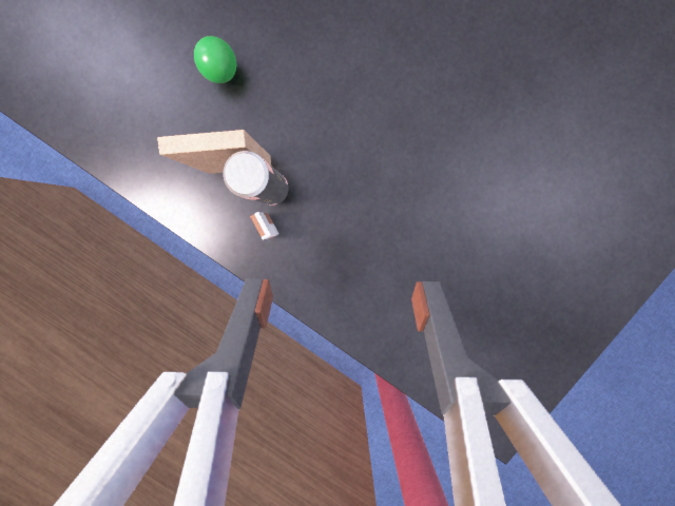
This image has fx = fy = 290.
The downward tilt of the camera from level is 84 degrees.
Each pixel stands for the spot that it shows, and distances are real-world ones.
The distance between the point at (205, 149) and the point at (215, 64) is 15 cm.
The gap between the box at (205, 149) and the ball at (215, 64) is 10 cm.
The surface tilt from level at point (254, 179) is 0 degrees.
